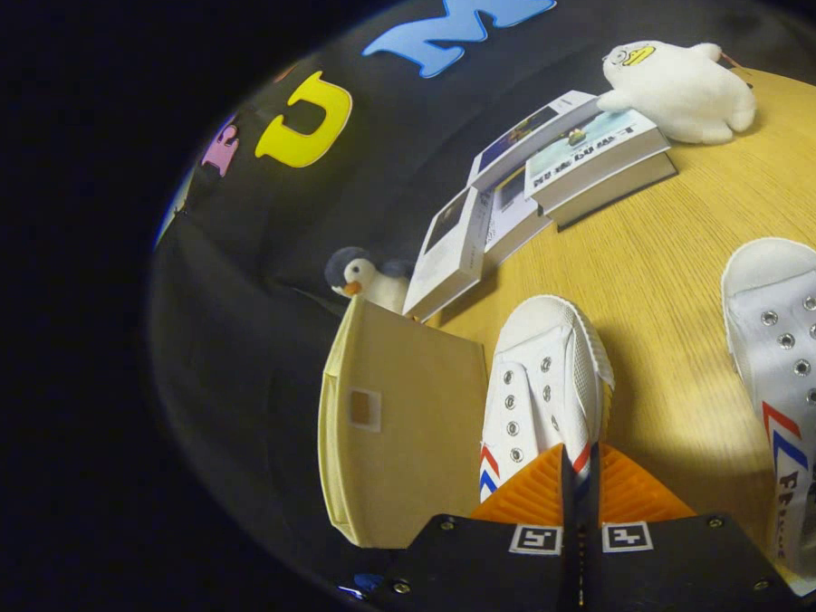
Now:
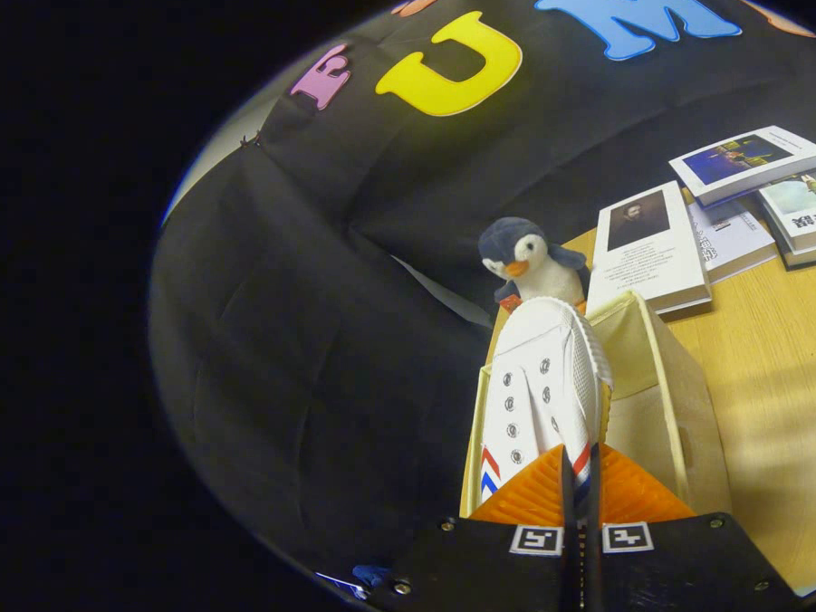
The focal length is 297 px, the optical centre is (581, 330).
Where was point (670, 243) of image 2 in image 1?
[454, 236]
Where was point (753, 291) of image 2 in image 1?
[528, 260]
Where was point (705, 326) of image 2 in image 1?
[489, 306]
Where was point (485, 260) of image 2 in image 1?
[332, 287]
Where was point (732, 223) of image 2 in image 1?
[515, 200]
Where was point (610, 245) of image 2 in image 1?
[427, 249]
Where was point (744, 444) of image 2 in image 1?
hidden
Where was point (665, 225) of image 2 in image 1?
[458, 220]
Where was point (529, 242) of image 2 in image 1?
[354, 265]
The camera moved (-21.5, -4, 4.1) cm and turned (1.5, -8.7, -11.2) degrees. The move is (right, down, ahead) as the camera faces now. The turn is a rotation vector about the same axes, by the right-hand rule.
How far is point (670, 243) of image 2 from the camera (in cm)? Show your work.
Same point in image 1: (454, 236)
Lens distortion: too large to triangulate
Depth ≈ 37.7 cm
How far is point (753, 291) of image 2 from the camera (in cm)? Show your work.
Same point in image 1: (528, 260)
Lens distortion: too large to triangulate
Depth ≈ 33.5 cm
